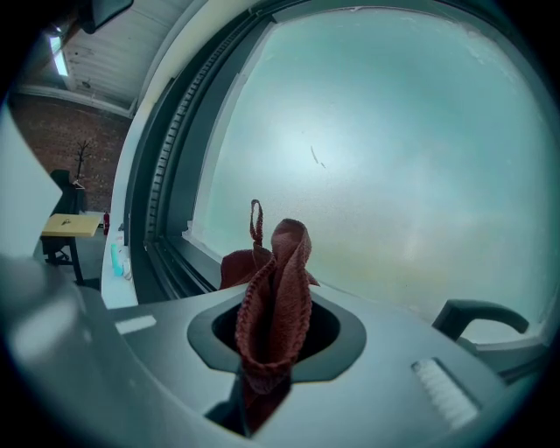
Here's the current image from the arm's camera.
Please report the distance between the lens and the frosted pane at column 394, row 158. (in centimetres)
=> roughly 9.4 centimetres
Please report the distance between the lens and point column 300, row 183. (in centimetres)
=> roughly 13.9 centimetres
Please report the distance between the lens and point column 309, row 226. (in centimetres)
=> roughly 13.1 centimetres
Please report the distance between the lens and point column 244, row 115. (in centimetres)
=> roughly 19.3 centimetres
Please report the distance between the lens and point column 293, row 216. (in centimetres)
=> roughly 14.0 centimetres
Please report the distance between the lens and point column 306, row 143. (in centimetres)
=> roughly 13.8 centimetres
